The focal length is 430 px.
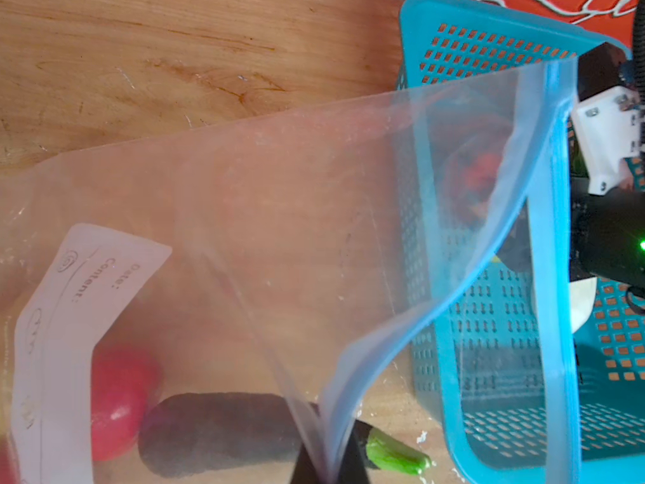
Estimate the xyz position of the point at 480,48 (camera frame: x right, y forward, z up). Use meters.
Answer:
(0.154, 0.401, 0.176)

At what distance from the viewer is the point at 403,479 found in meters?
0.351

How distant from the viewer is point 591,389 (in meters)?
0.417

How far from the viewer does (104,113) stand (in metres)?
0.358

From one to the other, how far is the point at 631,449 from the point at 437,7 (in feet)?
1.137

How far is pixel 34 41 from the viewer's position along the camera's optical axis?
0.356 m

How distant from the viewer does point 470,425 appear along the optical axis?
337 millimetres

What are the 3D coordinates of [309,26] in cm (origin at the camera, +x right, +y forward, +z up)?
(-1.3, 44.3, 21.7)

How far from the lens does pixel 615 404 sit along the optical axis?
0.391 metres

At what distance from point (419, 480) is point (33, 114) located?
1.361 ft

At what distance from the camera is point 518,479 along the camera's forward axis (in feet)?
0.865

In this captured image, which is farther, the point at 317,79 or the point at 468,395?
the point at 317,79

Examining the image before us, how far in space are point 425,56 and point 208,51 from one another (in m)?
0.209

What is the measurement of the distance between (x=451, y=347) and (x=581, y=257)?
4.13 inches

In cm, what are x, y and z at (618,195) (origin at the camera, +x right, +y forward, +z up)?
(18.7, 26.7, 2.8)

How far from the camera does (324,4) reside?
0.457 m

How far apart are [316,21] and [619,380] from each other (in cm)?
44.7

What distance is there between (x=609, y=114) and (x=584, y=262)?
0.091m

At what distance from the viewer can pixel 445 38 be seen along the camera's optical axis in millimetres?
388
